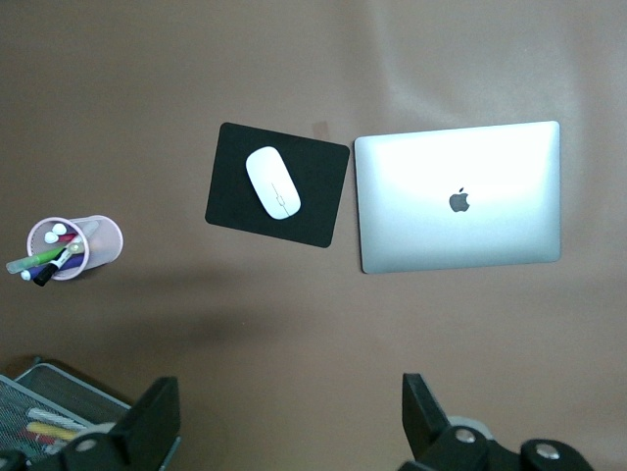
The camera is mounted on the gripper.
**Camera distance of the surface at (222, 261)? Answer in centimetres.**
61.9 centimetres or so.

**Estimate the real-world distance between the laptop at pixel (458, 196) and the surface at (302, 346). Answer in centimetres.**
Around 34.4 centimetres, point to point.

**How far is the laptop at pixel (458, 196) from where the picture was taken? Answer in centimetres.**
57.6 centimetres from the camera.

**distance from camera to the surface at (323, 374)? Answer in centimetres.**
Approximately 63.1 centimetres.

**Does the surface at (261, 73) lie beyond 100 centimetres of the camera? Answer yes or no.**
no

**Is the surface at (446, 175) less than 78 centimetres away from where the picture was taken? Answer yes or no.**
yes

